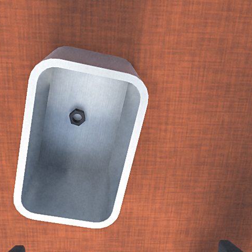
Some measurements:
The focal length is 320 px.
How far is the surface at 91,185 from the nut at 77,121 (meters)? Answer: The straight-line distance between the surface at 91,185 and the nut at 77,121 is 0.058 metres.
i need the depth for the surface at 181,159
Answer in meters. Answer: The camera sees the surface at 181,159 at a depth of 0.310 metres.
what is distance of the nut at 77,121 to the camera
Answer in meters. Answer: Measured from the camera, the nut at 77,121 is 0.280 metres away.
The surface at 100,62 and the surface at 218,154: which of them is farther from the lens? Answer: Of the surface at 100,62 and the surface at 218,154, the camera is farther from the surface at 218,154.
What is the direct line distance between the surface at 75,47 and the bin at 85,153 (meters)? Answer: Taking depth into account, the surface at 75,47 and the bin at 85,153 are 0.097 metres apart.
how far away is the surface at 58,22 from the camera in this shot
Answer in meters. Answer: The surface at 58,22 sits 0.258 metres from the camera.
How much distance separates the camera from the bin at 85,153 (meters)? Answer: From the lens, the bin at 85,153 is about 0.296 metres away.
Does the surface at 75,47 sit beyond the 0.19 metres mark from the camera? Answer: yes
